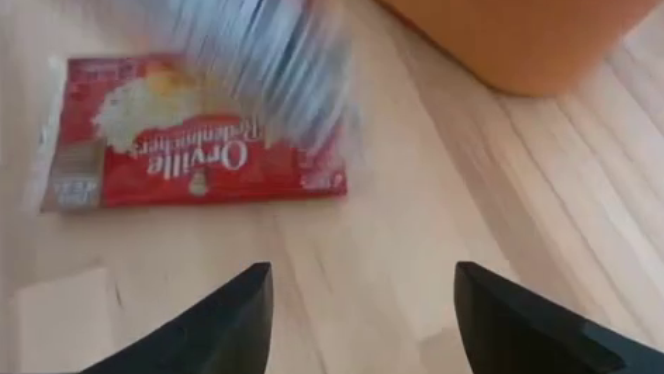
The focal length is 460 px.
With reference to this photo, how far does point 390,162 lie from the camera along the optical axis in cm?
27.1

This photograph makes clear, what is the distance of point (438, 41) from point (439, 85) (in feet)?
0.11

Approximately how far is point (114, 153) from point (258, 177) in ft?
0.26

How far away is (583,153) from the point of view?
0.29 m

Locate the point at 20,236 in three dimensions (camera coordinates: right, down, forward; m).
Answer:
(-0.161, 0.026, 0.231)

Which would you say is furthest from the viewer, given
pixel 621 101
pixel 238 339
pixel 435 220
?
pixel 621 101

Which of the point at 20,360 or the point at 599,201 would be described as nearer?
the point at 20,360

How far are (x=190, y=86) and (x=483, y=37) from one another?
0.18 meters

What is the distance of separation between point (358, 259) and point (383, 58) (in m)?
0.14

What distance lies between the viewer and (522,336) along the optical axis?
75 mm

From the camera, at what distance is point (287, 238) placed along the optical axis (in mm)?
243

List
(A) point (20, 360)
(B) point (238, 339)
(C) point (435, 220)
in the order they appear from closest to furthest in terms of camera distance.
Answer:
(B) point (238, 339) → (A) point (20, 360) → (C) point (435, 220)

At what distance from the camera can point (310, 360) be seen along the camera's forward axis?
0.22 meters

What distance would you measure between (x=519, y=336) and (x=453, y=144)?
21.6 centimetres

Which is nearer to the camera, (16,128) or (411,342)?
(411,342)

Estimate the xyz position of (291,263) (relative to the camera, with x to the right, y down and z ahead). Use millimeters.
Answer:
(-21, 40, 237)

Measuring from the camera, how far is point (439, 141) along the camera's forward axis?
0.28 m

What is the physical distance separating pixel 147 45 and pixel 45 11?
7.6cm

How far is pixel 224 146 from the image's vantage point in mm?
257

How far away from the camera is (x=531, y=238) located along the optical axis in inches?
10.10

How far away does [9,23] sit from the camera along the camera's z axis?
0.30 metres

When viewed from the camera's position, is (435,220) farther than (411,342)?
Yes

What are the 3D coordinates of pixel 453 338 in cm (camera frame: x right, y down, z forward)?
(6.2, 7.7, 22.8)
